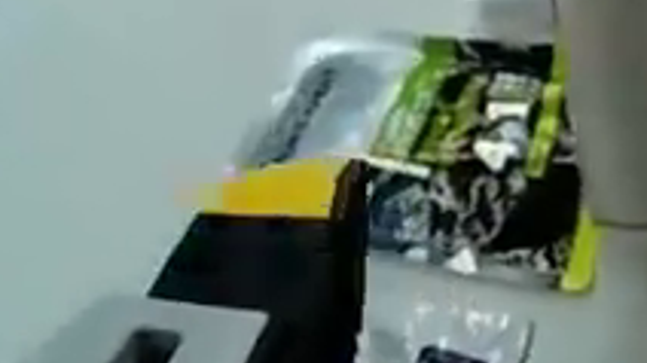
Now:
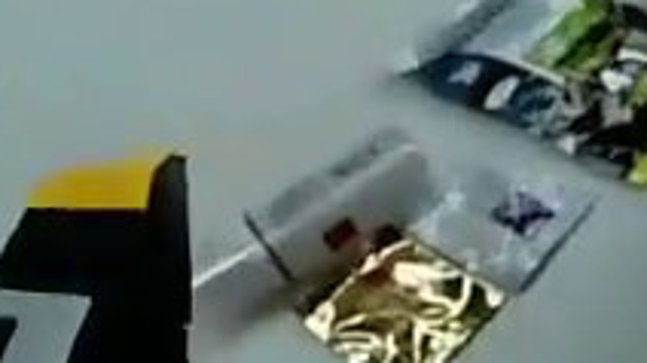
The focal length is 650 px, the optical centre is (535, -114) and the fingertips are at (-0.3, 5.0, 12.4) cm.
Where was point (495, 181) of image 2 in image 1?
[391, 338]
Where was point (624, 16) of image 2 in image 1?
[478, 58]
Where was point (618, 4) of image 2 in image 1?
[465, 44]
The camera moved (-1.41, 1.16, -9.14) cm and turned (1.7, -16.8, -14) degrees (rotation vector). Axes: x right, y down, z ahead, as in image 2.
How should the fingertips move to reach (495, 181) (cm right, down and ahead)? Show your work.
In image 1: (391, 338)
Lens distortion: too large to triangulate
Depth ≈ 27.0 cm
Right of the camera ≈ -1.8 cm
Down from the camera ≈ 13.2 cm
From the fingertips = (right, down, depth) - fingertips = (-1.8, 13.2, 27.0) - (-0.3, 5.0, 12.4) = (-1.5, 8.2, 14.6) cm
Between the fingers? no
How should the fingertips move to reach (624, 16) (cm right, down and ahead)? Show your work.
In image 1: (478, 58)
Lens distortion: small
Corrected for the turn = (478, 58) rotated by (-1.7, 16.8, 14) degrees = (625, 84)
Shift in y = 84 - 16 = 68 px
Pixels from centre = 84 - (-114) = 198 px
Depth = (focal length · move down - pixels from centre · move ahead) / shift = (650 · 1.16 - 198 · (-9.14)) / 68 = (754 - (-1809.72)) / 68 = 2563.72 / 68 = 37.7 cm
Right of the camera ≈ 5.3 cm
Down from the camera ≈ 7.7 cm
From the fingertips = (right, down, depth) - fingertips = (5.3, 7.7, 37.7) - (-0.3, 5.0, 12.4) = (5.6, 2.7, 25.3) cm
Between the fingers? no
